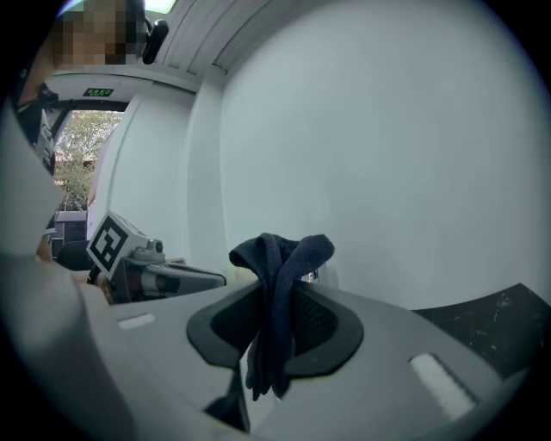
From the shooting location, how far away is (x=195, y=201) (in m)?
0.61

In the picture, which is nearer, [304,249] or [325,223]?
[304,249]

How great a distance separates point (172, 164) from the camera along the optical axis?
77.9cm

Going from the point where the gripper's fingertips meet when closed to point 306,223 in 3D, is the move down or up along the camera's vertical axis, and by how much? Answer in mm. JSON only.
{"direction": "up", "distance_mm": 38}

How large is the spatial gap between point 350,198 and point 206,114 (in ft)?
3.63

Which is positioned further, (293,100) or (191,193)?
(191,193)

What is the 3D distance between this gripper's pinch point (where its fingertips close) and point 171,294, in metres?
0.12

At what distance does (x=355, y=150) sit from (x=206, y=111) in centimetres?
107.8

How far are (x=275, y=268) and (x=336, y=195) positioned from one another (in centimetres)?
27.6

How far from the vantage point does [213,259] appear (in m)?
0.61

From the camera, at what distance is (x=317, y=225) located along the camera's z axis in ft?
1.13

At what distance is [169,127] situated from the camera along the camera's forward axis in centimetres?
77.7

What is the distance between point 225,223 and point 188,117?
1150 millimetres

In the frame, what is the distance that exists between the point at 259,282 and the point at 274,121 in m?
0.57

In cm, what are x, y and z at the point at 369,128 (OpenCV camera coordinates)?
(22.2, -21.4, 23.4)

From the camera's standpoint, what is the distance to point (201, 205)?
0.63 m

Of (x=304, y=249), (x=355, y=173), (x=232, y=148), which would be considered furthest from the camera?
(x=232, y=148)

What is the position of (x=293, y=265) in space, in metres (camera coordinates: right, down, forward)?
(0.012, 0.036, 0.095)

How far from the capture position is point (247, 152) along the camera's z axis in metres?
0.56

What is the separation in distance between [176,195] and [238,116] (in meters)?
0.66

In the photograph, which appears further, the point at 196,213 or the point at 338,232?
the point at 196,213

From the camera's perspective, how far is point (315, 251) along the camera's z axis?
103 millimetres

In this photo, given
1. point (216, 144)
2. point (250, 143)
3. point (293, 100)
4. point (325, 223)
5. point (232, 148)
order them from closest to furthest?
point (325, 223)
point (293, 100)
point (250, 143)
point (232, 148)
point (216, 144)

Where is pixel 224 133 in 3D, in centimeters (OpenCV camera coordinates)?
(-35.0, -56.9, 74.2)

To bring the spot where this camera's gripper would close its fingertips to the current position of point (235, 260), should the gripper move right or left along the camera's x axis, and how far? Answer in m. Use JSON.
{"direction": "left", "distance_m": 0.029}

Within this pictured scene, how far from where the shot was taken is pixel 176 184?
0.78m

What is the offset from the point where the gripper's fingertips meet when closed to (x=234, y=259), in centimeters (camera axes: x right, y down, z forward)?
(-3.0, -1.7, 0.1)
